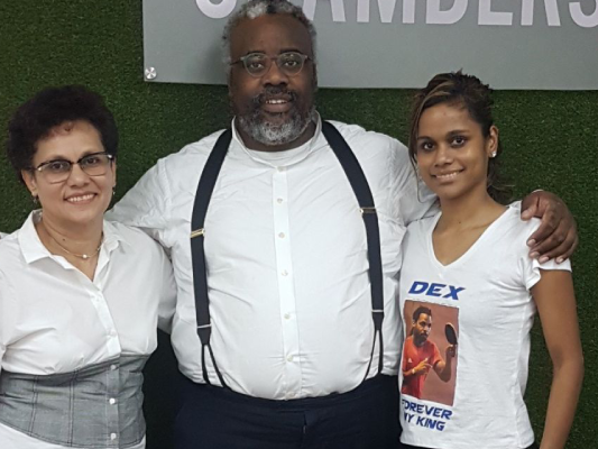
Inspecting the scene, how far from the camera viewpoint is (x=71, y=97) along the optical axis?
1.44m

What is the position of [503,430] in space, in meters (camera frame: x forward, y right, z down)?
(1.39, 0.39, 0.40)

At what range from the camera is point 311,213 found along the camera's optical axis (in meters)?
1.64

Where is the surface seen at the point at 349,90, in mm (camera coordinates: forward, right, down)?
(2006, 142, -376)

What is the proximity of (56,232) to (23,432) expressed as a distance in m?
0.40

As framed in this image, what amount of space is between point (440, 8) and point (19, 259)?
1.26m

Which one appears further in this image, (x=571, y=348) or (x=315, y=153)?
(x=315, y=153)

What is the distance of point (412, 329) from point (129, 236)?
648 mm

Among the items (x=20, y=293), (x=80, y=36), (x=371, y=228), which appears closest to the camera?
(x=20, y=293)

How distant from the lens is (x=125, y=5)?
6.30 feet

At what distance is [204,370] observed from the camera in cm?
161

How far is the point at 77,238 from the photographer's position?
1.45 m

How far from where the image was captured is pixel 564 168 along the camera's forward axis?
2067 millimetres

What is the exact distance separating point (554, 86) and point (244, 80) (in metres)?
0.90

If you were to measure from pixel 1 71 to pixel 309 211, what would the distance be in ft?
3.09

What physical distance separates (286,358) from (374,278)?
26 cm

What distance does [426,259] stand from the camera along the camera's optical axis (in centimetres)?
150

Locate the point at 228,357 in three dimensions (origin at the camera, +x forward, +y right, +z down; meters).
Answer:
(1.58, -0.16, 0.30)

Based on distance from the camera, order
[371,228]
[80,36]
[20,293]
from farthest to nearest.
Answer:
1. [80,36]
2. [371,228]
3. [20,293]

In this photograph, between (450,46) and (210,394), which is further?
(450,46)

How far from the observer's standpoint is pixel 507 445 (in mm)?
1382

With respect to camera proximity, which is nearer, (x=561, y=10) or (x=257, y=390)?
(x=257, y=390)

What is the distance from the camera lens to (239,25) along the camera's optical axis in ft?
5.74
